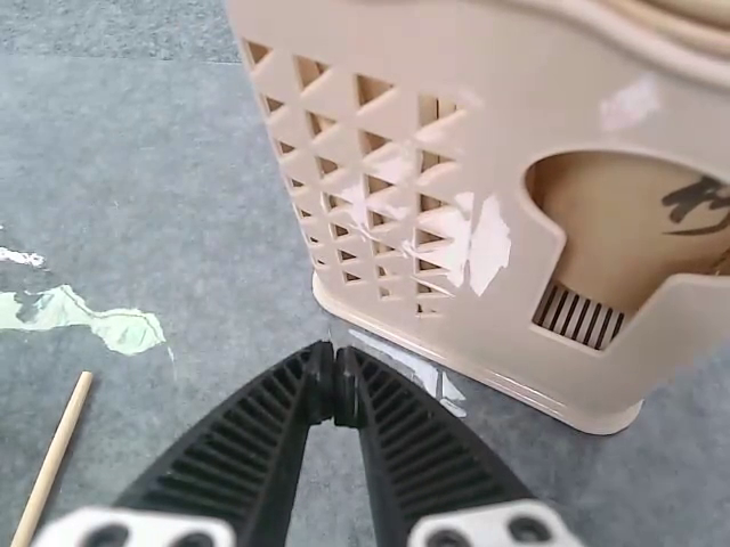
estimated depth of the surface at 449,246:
14.5 centimeters
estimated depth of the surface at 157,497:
8.1 centimeters
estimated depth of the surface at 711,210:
9.8 centimeters
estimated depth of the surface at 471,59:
9.3 centimeters
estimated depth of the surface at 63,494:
19.5 centimeters
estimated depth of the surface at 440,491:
8.3 centimeters
